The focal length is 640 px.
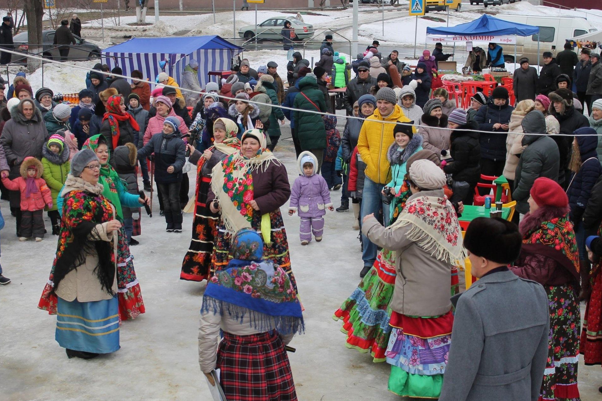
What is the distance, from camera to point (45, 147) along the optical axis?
831 cm

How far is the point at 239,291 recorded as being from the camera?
331 centimetres

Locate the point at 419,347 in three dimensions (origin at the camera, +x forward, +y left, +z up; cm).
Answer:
(430, -79, -98)

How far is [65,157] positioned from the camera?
27.5 feet

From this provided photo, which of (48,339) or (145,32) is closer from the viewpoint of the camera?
(48,339)

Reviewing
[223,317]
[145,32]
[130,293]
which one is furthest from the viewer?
[145,32]

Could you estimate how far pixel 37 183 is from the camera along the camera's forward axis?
26.9 ft

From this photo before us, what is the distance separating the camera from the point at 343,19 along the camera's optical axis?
43.1m

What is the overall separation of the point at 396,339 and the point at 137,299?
2.56 m

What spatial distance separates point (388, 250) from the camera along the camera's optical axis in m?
4.71

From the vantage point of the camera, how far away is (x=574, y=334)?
4080mm

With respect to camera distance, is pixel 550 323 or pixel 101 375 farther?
pixel 101 375

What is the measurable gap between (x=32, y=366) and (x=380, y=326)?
2749mm

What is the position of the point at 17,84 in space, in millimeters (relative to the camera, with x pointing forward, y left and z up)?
(10562, 4679, 1925)

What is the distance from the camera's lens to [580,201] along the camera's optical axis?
5883 mm

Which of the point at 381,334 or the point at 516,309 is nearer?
the point at 516,309

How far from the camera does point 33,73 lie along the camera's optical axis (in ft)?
68.7

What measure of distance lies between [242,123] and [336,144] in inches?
69.4

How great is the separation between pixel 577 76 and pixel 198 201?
40.3ft

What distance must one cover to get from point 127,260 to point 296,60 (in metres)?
11.7

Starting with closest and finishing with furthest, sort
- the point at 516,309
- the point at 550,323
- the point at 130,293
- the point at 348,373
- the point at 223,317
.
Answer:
the point at 516,309 → the point at 223,317 → the point at 550,323 → the point at 348,373 → the point at 130,293

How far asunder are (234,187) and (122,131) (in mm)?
4115

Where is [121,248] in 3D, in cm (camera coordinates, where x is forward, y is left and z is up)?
(566, 159, -43)
